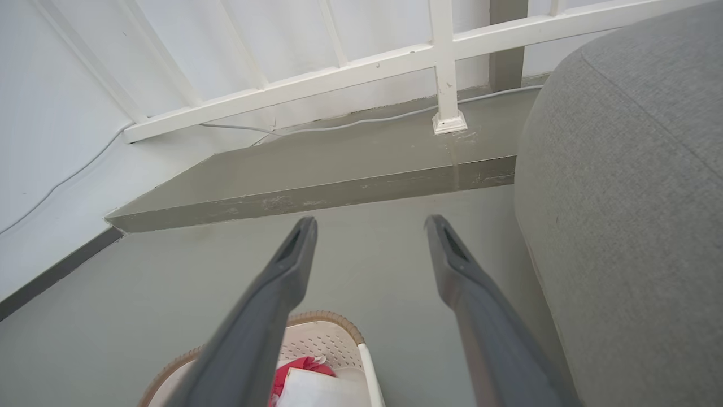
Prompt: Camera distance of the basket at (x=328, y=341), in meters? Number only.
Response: 0.335

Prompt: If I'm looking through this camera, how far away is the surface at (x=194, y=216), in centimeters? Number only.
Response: 73.6

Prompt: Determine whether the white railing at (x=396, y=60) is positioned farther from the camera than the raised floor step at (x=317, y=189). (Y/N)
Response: N

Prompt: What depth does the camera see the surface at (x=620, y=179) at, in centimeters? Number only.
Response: 17.0

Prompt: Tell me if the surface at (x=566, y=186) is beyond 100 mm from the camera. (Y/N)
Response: Y

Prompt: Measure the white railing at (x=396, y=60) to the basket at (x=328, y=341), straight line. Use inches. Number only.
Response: 19.7

